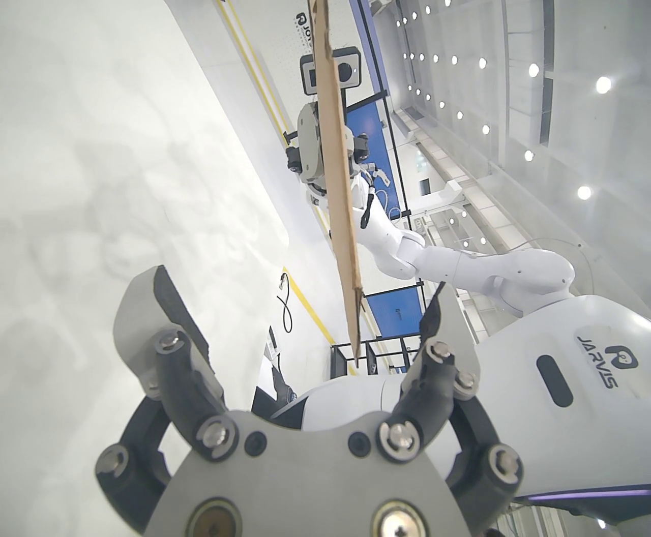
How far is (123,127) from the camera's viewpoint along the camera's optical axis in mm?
294

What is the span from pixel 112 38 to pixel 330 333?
8.674 ft

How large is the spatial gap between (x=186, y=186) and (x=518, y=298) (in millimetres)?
655

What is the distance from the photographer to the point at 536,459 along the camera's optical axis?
273 mm

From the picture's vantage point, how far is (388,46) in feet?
16.44

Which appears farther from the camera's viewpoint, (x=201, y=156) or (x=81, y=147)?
(x=201, y=156)

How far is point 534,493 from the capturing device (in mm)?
278

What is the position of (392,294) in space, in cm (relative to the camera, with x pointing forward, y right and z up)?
(431.9, 144.3, -38.5)

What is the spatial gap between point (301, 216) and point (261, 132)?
924 millimetres

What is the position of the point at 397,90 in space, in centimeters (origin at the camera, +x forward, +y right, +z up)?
(564.0, 208.3, 437.4)

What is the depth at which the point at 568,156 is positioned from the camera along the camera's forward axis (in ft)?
10.51

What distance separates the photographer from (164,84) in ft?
1.24

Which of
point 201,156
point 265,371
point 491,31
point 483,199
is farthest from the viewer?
point 483,199

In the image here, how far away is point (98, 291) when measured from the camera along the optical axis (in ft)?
0.77

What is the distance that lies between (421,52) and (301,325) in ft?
21.37

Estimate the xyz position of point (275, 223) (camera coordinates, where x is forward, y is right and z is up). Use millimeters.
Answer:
(684, -99, 139)

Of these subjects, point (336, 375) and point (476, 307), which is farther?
point (476, 307)

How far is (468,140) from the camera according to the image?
515.9 centimetres

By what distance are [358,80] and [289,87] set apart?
285.7 centimetres

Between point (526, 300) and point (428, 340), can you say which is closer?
point (428, 340)

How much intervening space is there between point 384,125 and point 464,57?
349.5 cm

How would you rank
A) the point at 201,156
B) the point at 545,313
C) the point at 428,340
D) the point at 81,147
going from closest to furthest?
the point at 428,340 < the point at 81,147 < the point at 545,313 < the point at 201,156

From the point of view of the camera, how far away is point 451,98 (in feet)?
16.50
